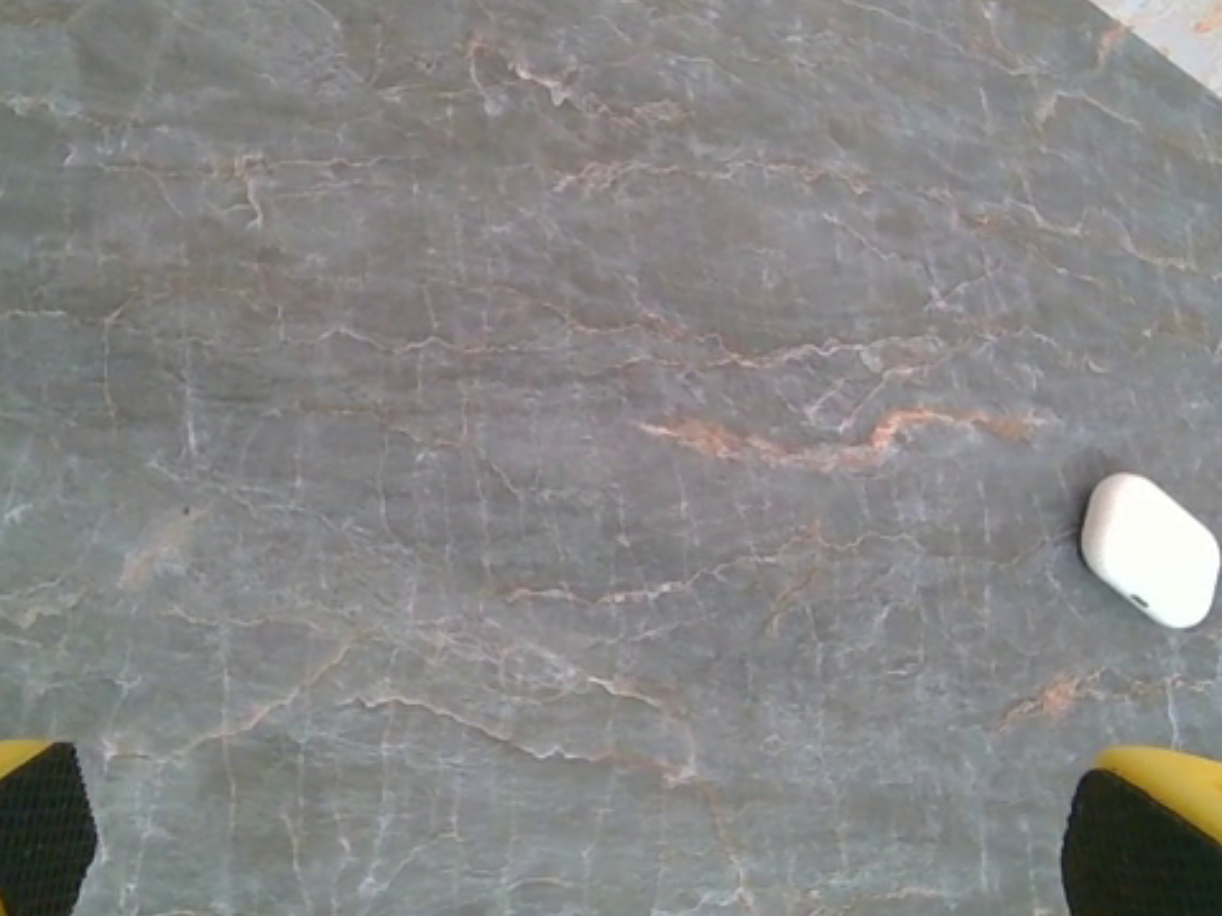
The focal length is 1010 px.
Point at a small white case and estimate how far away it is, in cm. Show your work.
Pixel: (1146, 547)
Edges: (1090, 499), (1211, 600)
Size in the image = √((1211 - 1090)² + (600 - 499)²) = 158 px
True size ≈ 6.0 cm
Distance = focal length · true size / size in the image = 1010 · 6.0 / 158 = 38.4 cm
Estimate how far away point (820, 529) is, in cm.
33.1
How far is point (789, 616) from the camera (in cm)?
31.7
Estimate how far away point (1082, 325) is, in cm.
41.9
